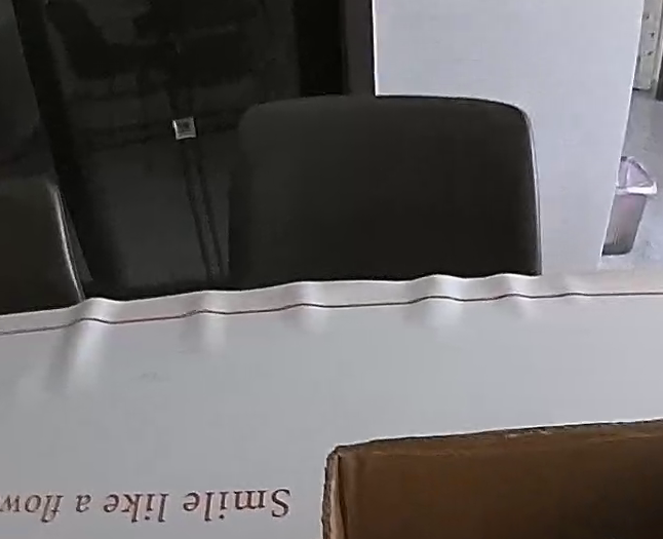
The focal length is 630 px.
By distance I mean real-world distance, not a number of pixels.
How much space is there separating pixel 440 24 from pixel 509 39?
6.12 inches

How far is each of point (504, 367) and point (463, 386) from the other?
0.145 ft

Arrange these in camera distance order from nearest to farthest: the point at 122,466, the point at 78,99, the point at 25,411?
the point at 122,466
the point at 25,411
the point at 78,99

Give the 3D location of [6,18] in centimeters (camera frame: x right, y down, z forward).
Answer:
(-81.2, -66.8, 135.9)

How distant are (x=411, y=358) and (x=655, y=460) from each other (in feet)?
0.927

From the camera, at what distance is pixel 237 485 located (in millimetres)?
444

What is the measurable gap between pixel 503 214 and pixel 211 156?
98.9cm

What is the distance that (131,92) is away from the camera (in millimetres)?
1476

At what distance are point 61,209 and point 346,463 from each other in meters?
0.542

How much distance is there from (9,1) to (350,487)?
1.546 metres

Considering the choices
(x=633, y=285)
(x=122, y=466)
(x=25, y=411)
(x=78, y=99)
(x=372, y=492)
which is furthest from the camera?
(x=78, y=99)

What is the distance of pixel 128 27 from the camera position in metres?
1.382

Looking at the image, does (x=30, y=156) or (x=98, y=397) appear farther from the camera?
(x=30, y=156)

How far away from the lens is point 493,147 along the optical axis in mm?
752

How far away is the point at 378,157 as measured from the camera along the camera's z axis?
76.9 cm

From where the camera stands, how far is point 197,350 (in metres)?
0.575

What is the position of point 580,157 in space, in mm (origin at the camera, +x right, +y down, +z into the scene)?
(601, -296, 1462)

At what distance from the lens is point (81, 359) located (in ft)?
1.901

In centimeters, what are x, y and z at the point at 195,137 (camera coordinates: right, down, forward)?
(-34.2, -34.2, 155.2)

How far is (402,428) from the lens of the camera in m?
0.478

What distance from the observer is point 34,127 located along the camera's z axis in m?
1.537

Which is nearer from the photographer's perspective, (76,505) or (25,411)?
(76,505)

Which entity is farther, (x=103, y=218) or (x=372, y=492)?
(x=103, y=218)
